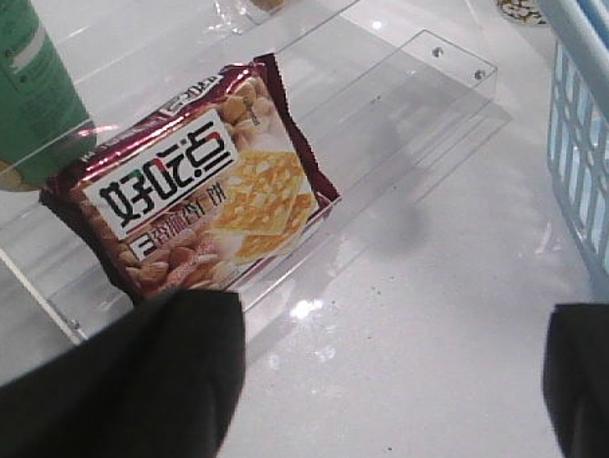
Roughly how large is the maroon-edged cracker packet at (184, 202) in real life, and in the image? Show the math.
Physical size ≈ 13.6 cm
Endpoints: (98, 256), (299, 132)
Size in the image = √((299 - 98)² + (256 - 132)²) = 236 px
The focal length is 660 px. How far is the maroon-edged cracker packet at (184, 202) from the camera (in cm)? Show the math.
Depth = focal length · physical size / size in the image = 660 · 13.6 / 236 = 38.0 cm
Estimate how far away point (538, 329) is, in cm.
40.7
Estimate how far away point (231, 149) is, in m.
0.378
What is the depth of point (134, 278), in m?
0.361
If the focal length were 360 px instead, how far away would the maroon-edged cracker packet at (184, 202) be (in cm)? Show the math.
Depth = focal length · physical size / size in the image = 360 · 13.6 / 236 = 20.7 cm
